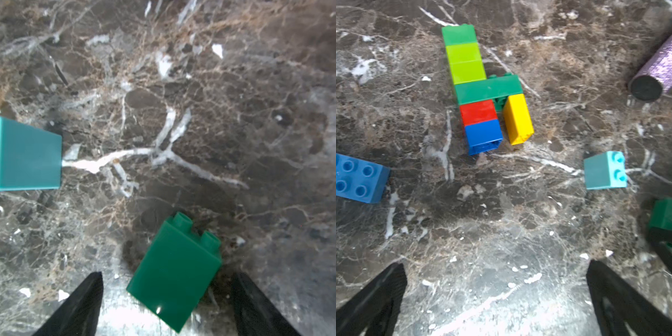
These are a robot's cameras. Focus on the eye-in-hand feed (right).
| hand-cam up/down offset from the tool axis to the lego assembly located at (x=485, y=90) | 6.5 centimetres up |
| the light blue brick located at (x=604, y=171) along-axis offset from fingertips | 9.6 centimetres |
| the loose blue brick located at (x=340, y=174) approach depth from the gripper tips | 7.5 centimetres |
| lateral correction for the loose blue brick located at (x=340, y=174) | 12.9 centimetres left |
| the lego assembly located at (x=485, y=90) horizontal offset from tool tip | 0.7 centimetres left |
| wrist image vertical delta from the tool axis to the loose blue brick located at (x=340, y=174) | 0.8 centimetres up |
